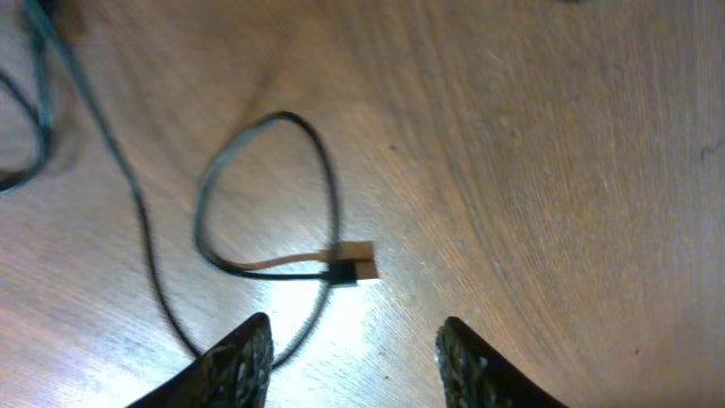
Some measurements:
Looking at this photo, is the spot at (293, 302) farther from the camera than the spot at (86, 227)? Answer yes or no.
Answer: yes
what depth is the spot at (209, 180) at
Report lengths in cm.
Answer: 16.8
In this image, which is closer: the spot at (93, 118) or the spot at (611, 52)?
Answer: spot at (93, 118)
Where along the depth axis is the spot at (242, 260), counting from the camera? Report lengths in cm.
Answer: 19.5
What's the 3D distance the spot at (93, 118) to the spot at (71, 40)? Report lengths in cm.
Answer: 2.9
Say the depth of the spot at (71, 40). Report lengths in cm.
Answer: 12.9
